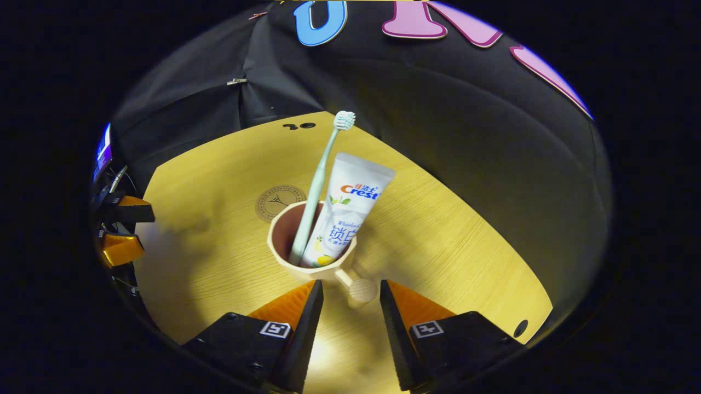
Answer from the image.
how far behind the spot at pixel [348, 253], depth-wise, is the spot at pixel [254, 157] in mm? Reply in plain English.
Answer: How much farther the spot at pixel [254, 157] is than the spot at pixel [348, 253] from the camera: 253mm.
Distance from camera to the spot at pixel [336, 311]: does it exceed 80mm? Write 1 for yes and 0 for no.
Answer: 1
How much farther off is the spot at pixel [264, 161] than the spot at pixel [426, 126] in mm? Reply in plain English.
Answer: The difference in camera distance, the spot at pixel [264, 161] minus the spot at pixel [426, 126], is 82mm.
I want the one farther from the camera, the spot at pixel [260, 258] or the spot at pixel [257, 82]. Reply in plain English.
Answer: Of the spot at pixel [260, 258] and the spot at pixel [257, 82], the one sitting further away is the spot at pixel [257, 82].
